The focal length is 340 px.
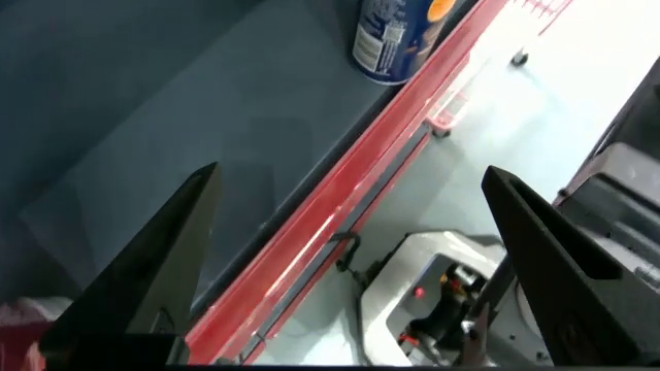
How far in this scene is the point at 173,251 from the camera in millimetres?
85

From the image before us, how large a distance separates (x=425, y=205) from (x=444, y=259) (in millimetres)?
308

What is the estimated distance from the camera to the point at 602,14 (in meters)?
1.572

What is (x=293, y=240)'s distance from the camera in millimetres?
248

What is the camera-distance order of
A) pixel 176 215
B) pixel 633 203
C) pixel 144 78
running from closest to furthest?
pixel 176 215
pixel 144 78
pixel 633 203

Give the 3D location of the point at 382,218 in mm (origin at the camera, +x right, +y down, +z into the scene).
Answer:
(200, 101, 1248)

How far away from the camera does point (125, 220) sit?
237 mm

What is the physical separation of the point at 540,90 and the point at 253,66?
5.180 feet

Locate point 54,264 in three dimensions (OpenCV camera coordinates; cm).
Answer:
(-18.2, 4.9, 22.6)

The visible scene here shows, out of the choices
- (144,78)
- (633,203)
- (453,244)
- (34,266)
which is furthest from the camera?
(453,244)

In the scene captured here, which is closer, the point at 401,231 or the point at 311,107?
the point at 311,107

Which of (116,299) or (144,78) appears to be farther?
(144,78)

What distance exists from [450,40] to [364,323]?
32.45 inches

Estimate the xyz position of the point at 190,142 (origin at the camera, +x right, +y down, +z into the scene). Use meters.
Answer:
(-0.103, -0.037, 0.255)

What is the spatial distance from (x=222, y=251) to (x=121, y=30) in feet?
0.686

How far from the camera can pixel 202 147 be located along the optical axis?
25.5 cm

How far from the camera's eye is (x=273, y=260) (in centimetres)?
24.1

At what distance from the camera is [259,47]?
283 mm

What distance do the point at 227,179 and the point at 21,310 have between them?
13.0 centimetres

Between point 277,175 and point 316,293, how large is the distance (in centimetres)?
93.0

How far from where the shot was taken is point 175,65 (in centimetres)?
27.5

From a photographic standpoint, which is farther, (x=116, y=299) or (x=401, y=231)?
(x=401, y=231)

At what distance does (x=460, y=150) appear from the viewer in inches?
53.70
